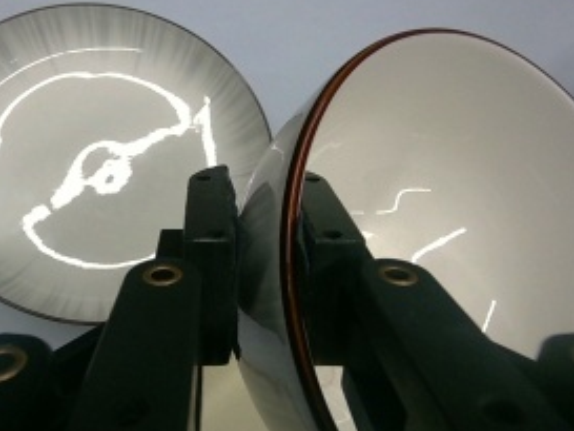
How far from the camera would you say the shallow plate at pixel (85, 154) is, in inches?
The shallow plate at pixel (85, 154) sits about 9.7 in away.

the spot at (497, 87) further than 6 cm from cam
yes

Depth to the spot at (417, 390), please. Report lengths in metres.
Around 0.056 m.

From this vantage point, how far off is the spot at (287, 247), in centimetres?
I'd say 7.8 cm.

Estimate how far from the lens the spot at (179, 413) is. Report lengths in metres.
The camera is 0.049 m from the spot at (179, 413).

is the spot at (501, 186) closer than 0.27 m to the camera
yes

